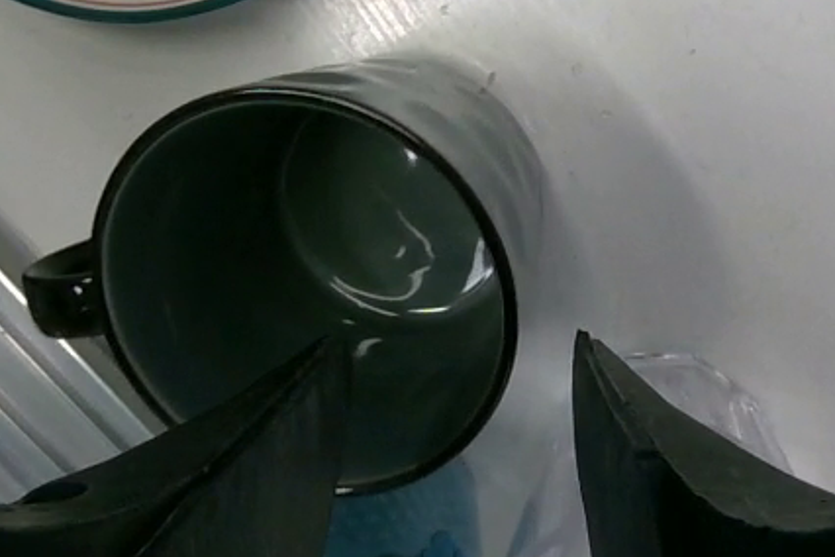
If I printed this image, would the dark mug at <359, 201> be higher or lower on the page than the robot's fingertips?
Higher.
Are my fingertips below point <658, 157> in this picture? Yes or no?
Yes.
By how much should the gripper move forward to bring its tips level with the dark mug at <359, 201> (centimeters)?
8.3 cm.
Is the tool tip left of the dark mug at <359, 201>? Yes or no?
No.
